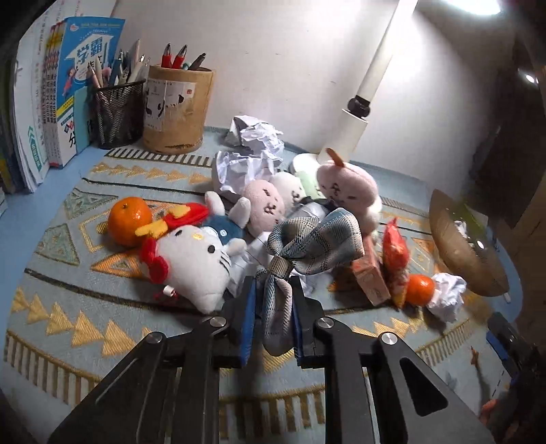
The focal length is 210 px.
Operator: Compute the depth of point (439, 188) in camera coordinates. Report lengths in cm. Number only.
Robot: 46.2
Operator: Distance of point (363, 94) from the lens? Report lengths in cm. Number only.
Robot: 23.9
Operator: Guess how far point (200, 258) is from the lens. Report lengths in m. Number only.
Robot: 0.117
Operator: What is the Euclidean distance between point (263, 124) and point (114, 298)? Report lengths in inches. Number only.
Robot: 10.6
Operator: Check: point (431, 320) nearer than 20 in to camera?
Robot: yes
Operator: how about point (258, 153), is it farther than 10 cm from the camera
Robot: yes
